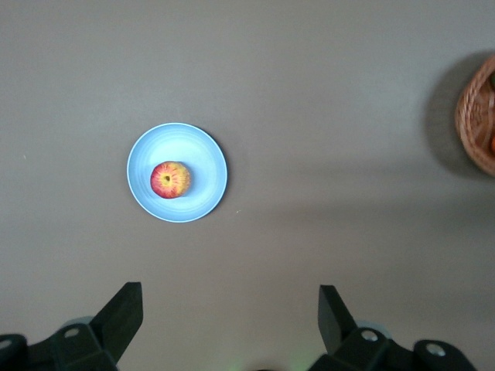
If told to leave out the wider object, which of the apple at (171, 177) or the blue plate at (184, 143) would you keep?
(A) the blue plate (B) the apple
B
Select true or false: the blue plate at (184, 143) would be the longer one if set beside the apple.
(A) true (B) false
A
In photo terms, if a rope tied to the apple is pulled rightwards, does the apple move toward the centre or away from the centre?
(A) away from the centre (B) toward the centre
B
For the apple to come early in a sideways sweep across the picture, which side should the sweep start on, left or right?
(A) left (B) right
A
